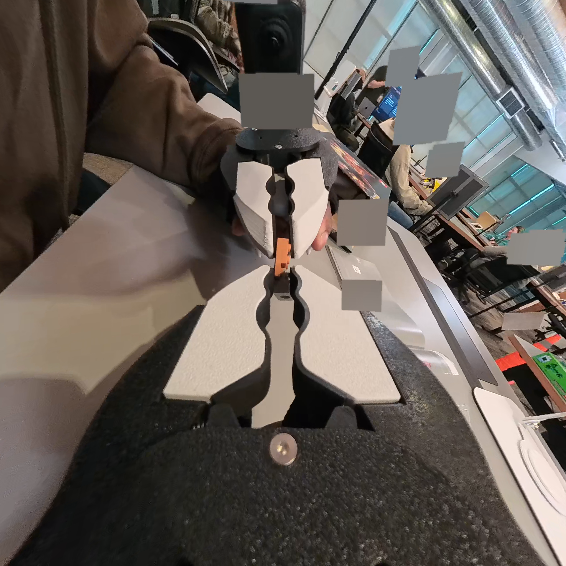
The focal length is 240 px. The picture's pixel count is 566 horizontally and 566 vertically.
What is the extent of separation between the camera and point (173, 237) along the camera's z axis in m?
0.236

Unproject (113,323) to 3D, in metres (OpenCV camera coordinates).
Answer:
(-0.116, 0.028, 0.163)

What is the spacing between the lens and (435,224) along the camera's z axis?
4988 millimetres

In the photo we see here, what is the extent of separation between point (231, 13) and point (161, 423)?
2.307 m

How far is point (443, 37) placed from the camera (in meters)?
4.942

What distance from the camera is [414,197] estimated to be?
2010 millimetres

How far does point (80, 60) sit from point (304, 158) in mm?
180

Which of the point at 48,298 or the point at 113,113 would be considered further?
the point at 113,113

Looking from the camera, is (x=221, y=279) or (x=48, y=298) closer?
(x=48, y=298)

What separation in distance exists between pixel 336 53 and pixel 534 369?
6376 mm

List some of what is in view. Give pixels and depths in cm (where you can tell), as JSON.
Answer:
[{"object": "grey booklet", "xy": [352, 269], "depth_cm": 40.3}, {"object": "colourful box", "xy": [358, 165]}]

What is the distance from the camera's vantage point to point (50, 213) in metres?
0.174

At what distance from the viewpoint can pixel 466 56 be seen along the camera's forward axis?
4.853 metres

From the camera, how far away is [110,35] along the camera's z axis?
0.721 ft

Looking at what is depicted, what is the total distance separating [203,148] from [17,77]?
0.154m

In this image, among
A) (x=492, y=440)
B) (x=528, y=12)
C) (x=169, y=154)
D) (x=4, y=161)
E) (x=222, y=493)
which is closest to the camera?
(x=222, y=493)

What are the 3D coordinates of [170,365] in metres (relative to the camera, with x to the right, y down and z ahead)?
(-0.034, 0.025, 0.071)

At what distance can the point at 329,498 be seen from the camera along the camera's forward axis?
4.4cm
